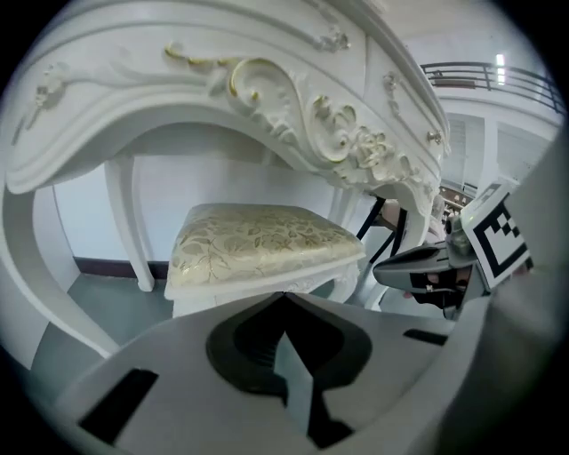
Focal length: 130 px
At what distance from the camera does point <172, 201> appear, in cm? approximately 42.1 centimeters
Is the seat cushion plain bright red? No, it's cream with a floral pattern.
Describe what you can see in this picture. An ornate white piece of furniture with carved, gold-touched scrollwork fills the upper part of the view, with a floral-cushioned seat tucked beneath it. Grey and black gripper parts are in the foreground, and a black-and-white square marker is on the right. A railing is visible high up in the background.
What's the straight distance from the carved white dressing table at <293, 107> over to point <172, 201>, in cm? approximately 55.0 centimeters
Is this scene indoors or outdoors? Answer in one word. Indoors
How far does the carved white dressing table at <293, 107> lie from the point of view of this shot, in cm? approximately 7.2 centimeters
